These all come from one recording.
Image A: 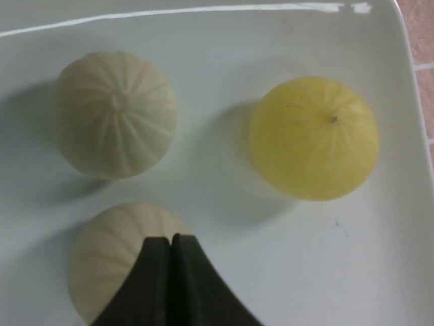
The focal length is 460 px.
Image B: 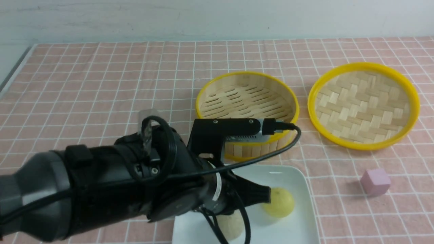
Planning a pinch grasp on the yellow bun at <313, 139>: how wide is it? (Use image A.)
It measures about 53 mm.
